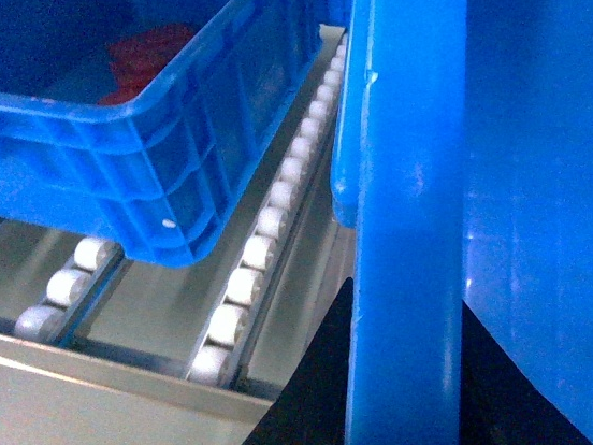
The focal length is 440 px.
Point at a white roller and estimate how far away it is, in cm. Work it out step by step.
Pixel: (67, 284)
Edges: (53, 276), (81, 295)
Span in the image = sqrt((81 - 53)^2 + (295 - 276)^2) = 34 px
True span ≈ 2.8 cm
Distance from the camera = focal length * true span / span in the image = 440 * 2.8 / 34 = 36.2 cm
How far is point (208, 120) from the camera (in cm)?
34.3
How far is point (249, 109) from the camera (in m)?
0.43
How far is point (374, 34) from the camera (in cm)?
7.1
